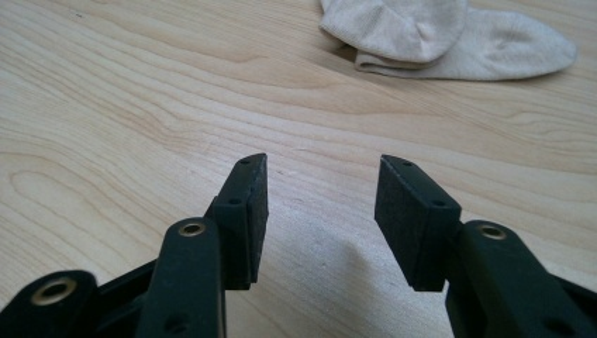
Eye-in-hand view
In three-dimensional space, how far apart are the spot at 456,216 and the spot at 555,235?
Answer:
8.8cm
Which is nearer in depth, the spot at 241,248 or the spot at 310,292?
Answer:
the spot at 241,248
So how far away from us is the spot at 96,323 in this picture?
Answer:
5.6cm
